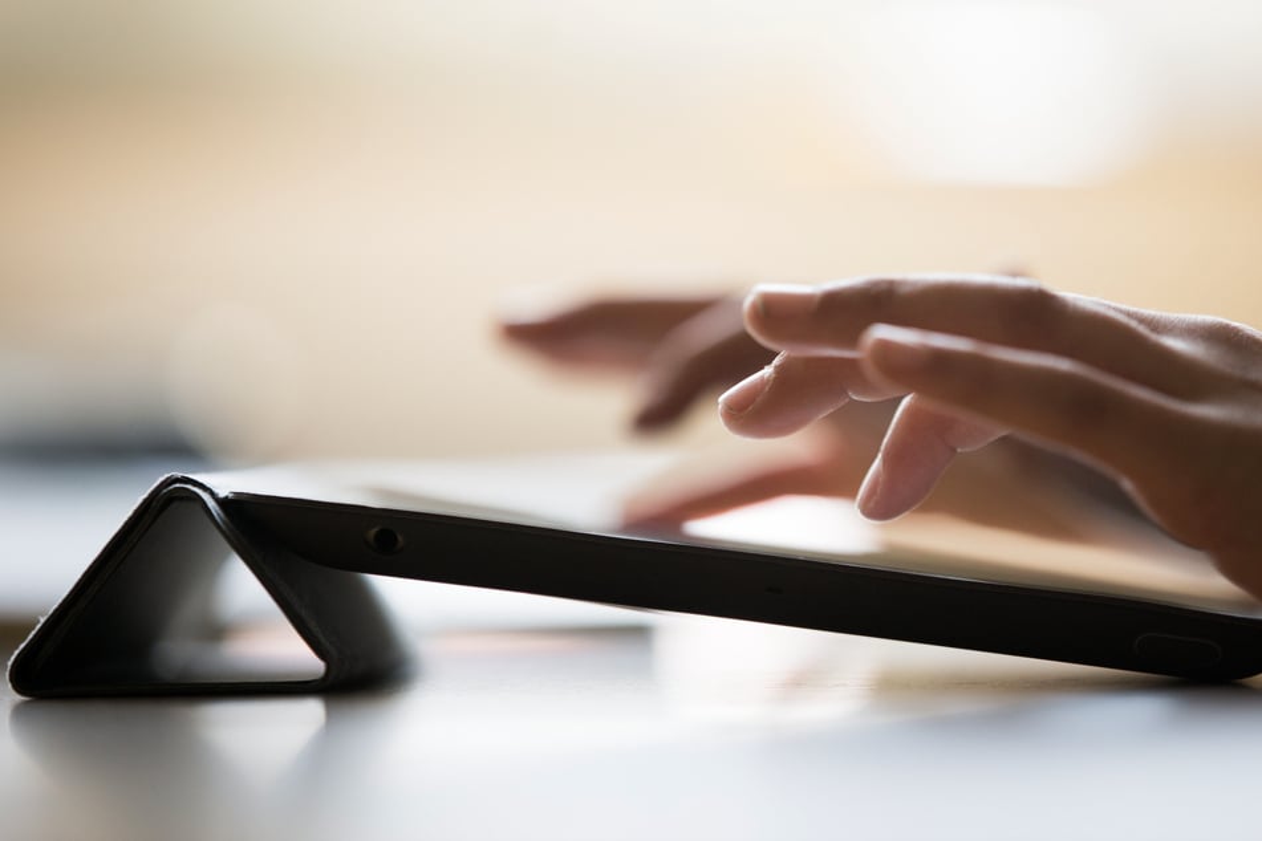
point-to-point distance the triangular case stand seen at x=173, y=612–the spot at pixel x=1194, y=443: 192 millimeters
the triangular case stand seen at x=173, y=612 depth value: 345 millimeters
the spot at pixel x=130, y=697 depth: 323 millimeters
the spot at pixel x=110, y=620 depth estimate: 326 millimeters
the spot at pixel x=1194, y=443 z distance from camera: 331 millimeters
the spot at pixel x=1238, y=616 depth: 329 millimeters
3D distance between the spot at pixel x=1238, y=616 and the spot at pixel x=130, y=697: 198 millimeters
